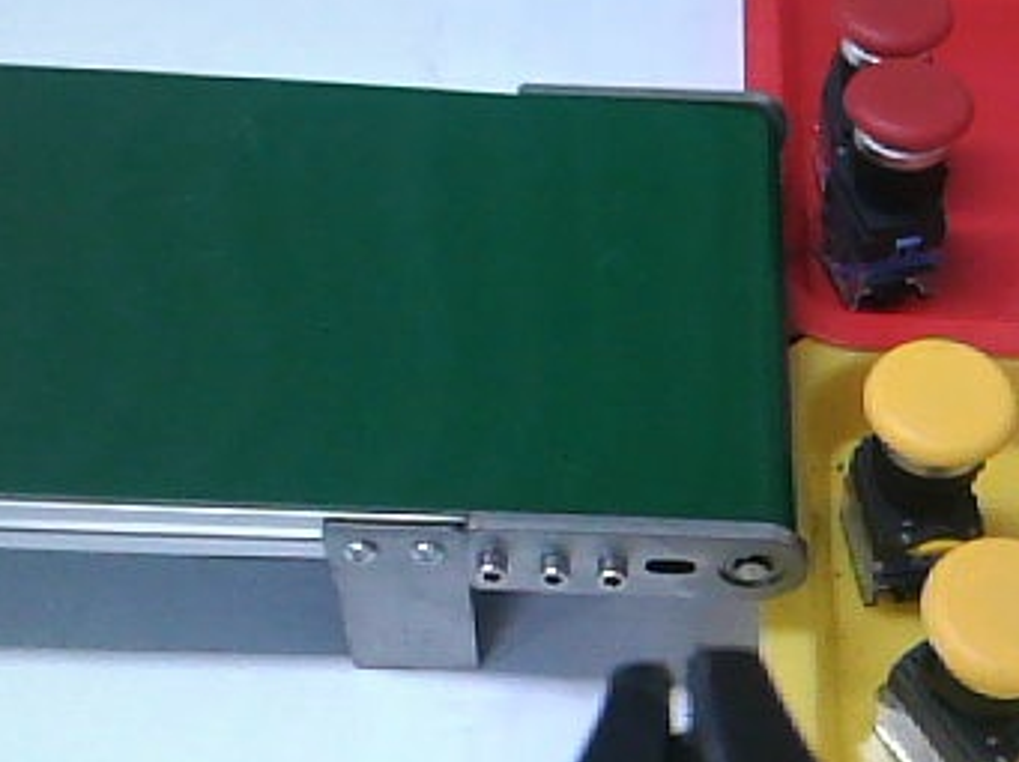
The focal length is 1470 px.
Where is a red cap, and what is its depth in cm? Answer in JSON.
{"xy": [897, 16], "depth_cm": 44.7}
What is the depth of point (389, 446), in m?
0.352
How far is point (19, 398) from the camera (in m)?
0.355
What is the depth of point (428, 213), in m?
0.400
